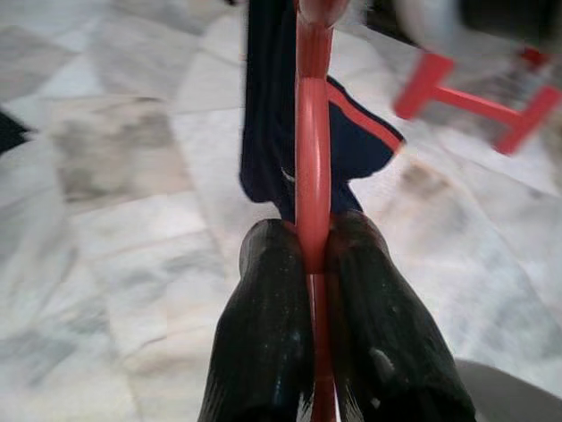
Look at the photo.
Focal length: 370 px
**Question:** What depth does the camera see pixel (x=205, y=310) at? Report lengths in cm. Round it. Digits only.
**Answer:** 79

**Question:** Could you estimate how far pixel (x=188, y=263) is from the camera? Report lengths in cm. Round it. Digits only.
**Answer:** 82

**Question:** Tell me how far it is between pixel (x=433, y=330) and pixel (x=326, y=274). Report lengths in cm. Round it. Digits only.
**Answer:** 3

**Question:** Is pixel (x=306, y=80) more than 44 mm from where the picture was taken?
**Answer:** Yes

